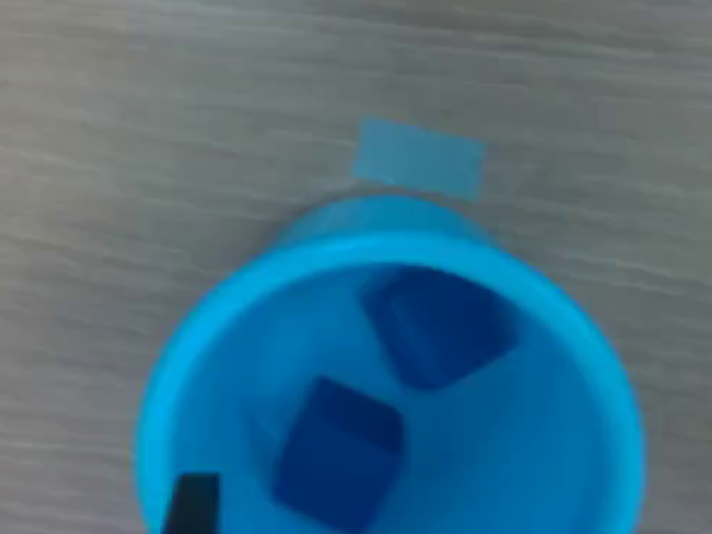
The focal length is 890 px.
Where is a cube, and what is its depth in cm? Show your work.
Location: (339, 467)
Endpoints: (290, 435), (394, 481)
Span in pixels = √((394 - 290)² + (481 - 435)²) = 114 px
Physical span ≈ 2.8 cm
Distance = focal length · physical span / span in pixels = 890 · 2.8 / 114 = 21.9 cm
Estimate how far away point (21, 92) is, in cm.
24.6
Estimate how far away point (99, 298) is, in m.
0.256
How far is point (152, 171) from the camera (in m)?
0.247
